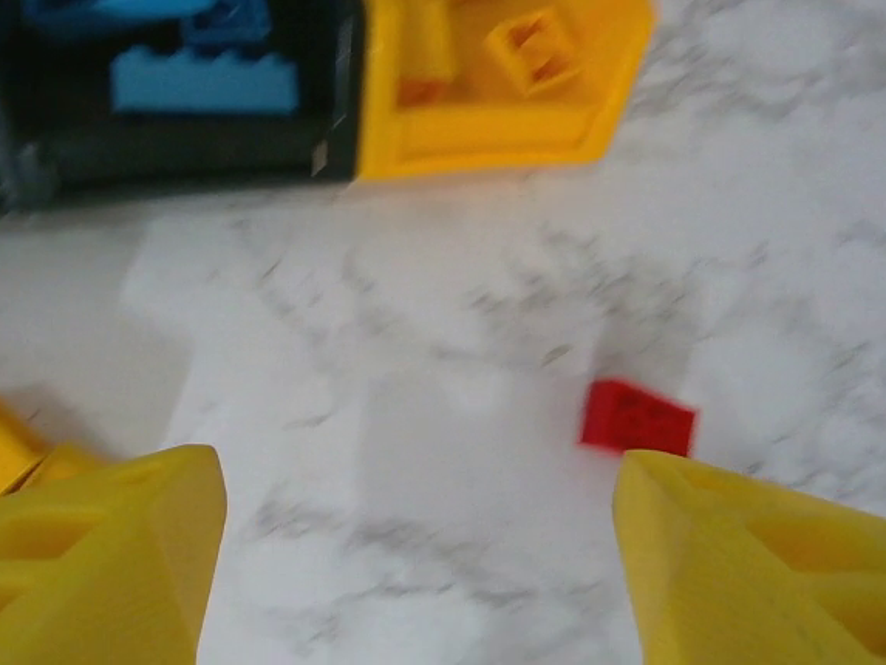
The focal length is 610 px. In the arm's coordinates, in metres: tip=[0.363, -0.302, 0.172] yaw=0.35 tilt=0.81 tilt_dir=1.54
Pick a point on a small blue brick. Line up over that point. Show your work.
Small blue brick: pixel (180, 84)
Spot straight below the gripper: (275, 444)
Offset right in the picture ≈ -0.046 m
Offset up in the picture ≈ 0.127 m
Picture right, in the arm's axes = (cos(yaw), sin(yaw)) = (cos(0.35), sin(0.35)) = (0.939, 0.343)
Picture up, in the arm's axes = (-sin(yaw), cos(yaw)) = (-0.343, 0.939)
Move = offset right × picture right + offset up × picture up = -0.046 × (0.939, 0.343) + 0.127 × (-0.343, 0.939) = (-0.087, 0.103) m
Goal = tip + move = (0.363, -0.302) + (-0.087, 0.103) = (0.276, -0.199) m
Distance to move = √((-0.087)² + 0.103²) = 0.135 m
Lined up to begin with (within 0.02 m)? 0.135 ≥ 0.02, so no
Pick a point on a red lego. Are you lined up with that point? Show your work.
Red lego: pixel (627, 416)
Spot straight below the gripper: (275, 444)
Offset right in the picture ≈ 0.151 m
Offset up in the picture ≈ 0.013 m
Picture right, in the arm's axes = (cos(yaw), sin(yaw)) = (cos(0.35), sin(0.35)) = (0.939, 0.343)
Picture up, in the arm's axes = (-sin(yaw), cos(yaw)) = (-0.343, 0.939)
Move = offset right × picture right + offset up × picture up = 0.151 × (0.939, 0.343) + 0.013 × (-0.343, 0.939) = (0.137, 0.064) m
Goal = tip + move = (0.363, -0.302) + (0.137, 0.064) = (0.500, -0.238) m
Distance to move = √(0.137² + 0.064²) = 0.151 m
Lined up (within 0.02 m)? 0.151 ≥ 0.02, so no
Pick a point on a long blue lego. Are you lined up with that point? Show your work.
Long blue lego: pixel (238, 19)
Spot straight below the gripper: (275, 444)
Offset right in the picture ≈ -0.029 m
Offset up in the picture ≈ 0.163 m
Picture right, in the arm's axes = (cos(yaw), sin(yaw)) = (cos(0.35), sin(0.35)) = (0.939, 0.343)
Picture up, in the arm's axes = (-sin(yaw), cos(yaw)) = (-0.343, 0.939)
Move = offset right × picture right + offset up × picture up = -0.029 × (0.939, 0.343) + 0.163 × (-0.343, 0.939) = (-0.083, 0.143) m
Goal = tip + move = (0.363, -0.302) + (-0.083, 0.143) = (0.280, -0.159) m
Distance to move = √((-0.083)² + 0.143²) = 0.165 m
Lined up (within 0.02 m)? 0.165 ≥ 0.02, so no
